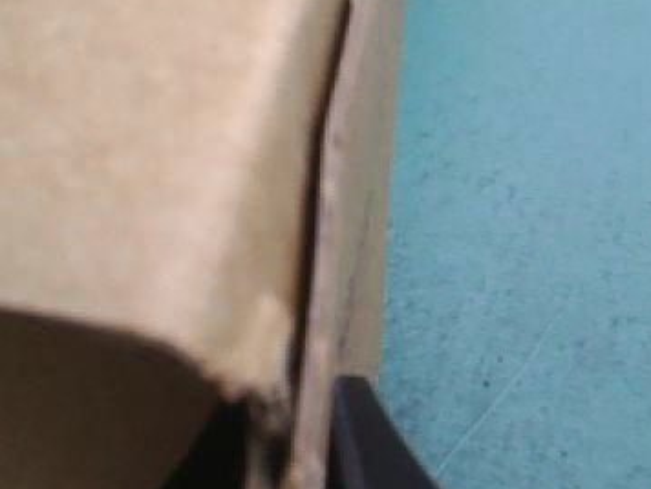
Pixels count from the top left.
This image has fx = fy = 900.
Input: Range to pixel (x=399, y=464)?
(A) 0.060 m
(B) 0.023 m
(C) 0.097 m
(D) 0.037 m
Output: C
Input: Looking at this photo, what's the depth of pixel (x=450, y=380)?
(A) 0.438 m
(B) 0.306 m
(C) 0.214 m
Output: B
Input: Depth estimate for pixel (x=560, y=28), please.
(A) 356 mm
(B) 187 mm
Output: A
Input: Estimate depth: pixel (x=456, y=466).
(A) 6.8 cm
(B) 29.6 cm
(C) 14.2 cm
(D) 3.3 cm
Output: B
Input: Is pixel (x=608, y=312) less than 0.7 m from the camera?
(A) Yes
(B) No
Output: A
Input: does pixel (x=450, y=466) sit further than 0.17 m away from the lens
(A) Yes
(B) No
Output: A
